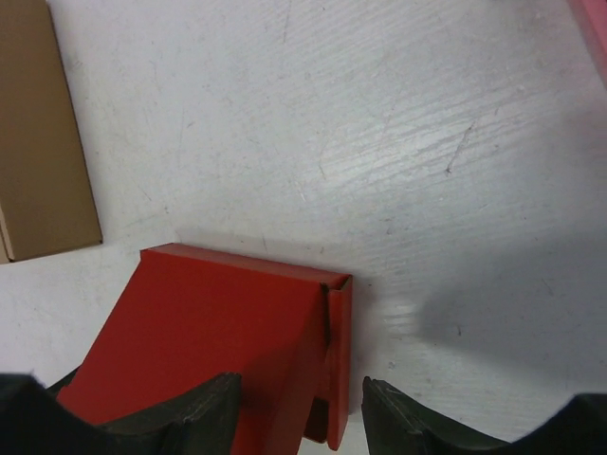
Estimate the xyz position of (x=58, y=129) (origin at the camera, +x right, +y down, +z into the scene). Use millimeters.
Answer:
(-171, -68, 260)

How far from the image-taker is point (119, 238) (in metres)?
0.27

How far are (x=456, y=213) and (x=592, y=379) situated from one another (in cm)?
7.5

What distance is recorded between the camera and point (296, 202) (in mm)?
182

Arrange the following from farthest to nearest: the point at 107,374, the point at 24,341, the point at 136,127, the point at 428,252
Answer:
the point at 24,341
the point at 136,127
the point at 107,374
the point at 428,252

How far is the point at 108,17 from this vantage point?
0.737ft

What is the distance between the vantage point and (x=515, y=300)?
0.460 feet

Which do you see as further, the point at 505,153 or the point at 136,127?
the point at 136,127

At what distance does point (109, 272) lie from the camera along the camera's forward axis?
0.924 ft

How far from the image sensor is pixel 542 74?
4.80 inches

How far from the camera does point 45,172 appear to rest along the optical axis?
0.839 feet

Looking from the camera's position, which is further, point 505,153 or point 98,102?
point 98,102

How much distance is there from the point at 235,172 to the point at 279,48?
64 millimetres

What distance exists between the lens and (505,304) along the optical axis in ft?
0.47

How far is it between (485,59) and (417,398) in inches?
5.66

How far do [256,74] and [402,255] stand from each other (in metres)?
0.11

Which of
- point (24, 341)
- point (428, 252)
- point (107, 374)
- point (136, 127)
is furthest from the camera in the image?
point (24, 341)

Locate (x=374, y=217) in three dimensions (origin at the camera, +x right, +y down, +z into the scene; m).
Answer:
(0.032, -0.004, 0.163)

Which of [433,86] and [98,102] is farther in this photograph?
[98,102]

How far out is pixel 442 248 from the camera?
15.0cm

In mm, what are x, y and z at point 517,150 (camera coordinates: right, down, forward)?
(76, -27, 130)

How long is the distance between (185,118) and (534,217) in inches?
6.94

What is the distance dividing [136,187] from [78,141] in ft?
0.22
